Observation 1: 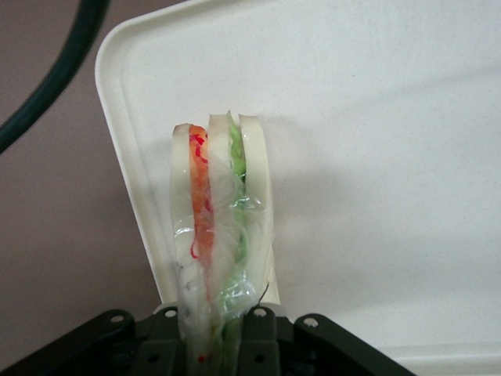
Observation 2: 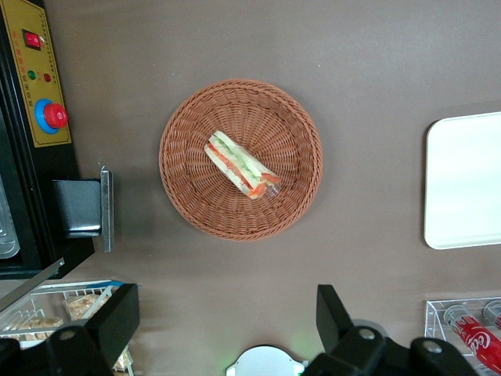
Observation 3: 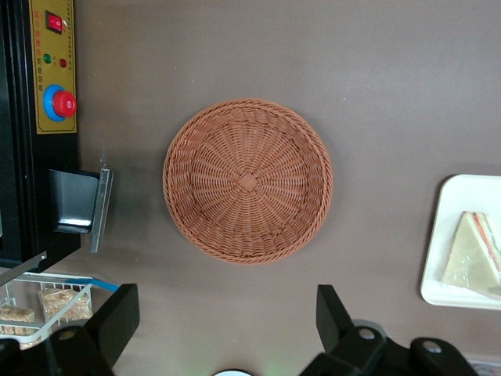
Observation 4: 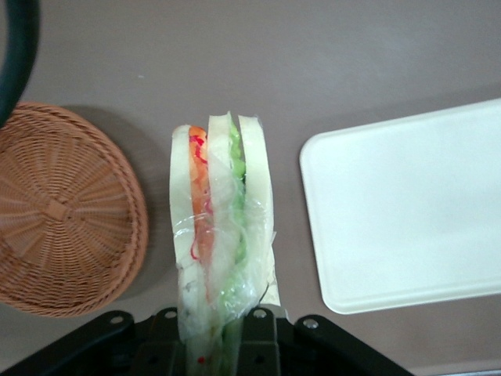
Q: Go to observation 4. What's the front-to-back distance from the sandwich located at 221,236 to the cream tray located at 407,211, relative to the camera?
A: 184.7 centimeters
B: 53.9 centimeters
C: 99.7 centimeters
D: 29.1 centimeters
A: D
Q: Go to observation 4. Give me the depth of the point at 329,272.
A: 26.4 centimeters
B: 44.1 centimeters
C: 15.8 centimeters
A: B
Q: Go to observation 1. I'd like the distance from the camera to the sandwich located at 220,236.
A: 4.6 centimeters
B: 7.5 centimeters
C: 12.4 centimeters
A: C
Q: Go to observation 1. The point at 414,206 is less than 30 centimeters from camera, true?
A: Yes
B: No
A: A
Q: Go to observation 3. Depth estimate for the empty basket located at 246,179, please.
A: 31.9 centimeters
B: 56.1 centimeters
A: B
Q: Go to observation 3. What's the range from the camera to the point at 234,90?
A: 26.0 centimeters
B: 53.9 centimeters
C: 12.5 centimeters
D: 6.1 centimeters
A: B
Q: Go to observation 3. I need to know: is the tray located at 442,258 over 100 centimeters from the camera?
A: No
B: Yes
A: A
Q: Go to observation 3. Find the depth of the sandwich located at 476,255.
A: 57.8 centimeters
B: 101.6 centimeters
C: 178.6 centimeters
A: A
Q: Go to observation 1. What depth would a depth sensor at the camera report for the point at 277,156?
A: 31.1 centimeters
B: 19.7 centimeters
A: B
